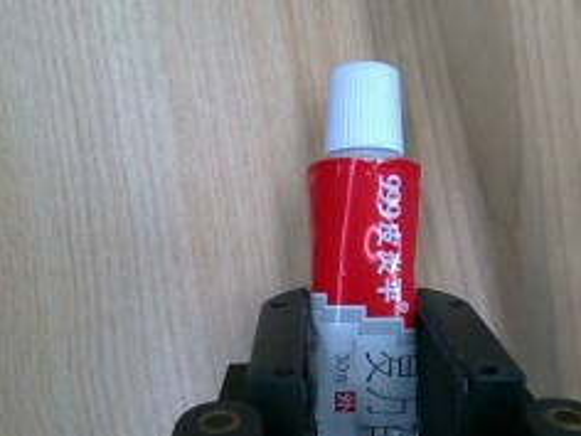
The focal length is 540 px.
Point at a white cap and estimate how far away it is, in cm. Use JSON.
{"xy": [365, 119], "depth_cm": 8.3}
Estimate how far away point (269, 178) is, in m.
0.112
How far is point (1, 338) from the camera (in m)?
0.112
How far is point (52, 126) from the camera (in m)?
0.113
